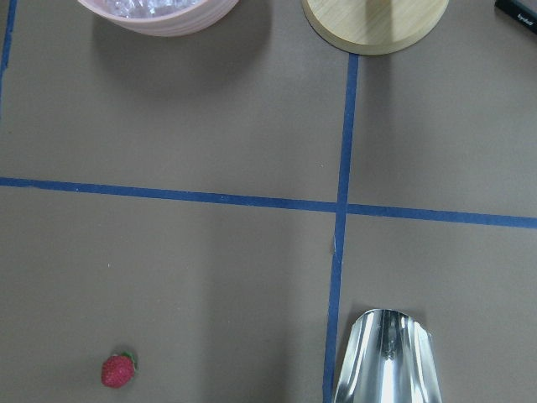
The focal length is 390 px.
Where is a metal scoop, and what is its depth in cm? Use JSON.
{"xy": [388, 363], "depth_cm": 35.6}
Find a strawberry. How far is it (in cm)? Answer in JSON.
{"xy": [120, 367], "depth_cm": 38.3}
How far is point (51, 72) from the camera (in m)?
0.44
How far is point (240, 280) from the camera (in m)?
0.40
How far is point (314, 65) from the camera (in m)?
0.40
